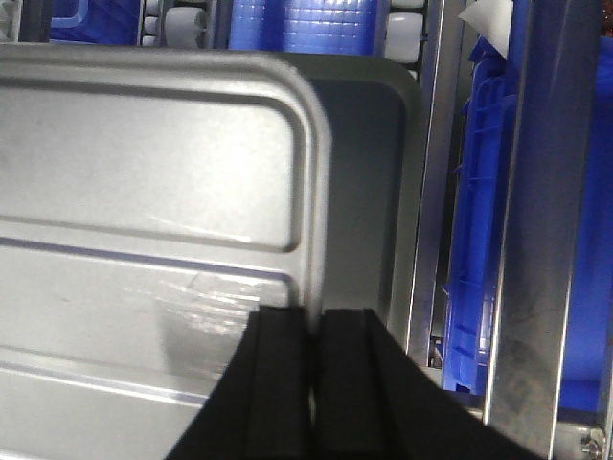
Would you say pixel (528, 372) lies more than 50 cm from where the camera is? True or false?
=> False
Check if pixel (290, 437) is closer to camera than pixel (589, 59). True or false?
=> True
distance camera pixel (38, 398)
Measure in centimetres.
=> 14.5 cm
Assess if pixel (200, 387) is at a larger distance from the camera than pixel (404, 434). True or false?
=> True
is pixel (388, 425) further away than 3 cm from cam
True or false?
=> True
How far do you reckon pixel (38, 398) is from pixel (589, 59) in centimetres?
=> 27.1 cm
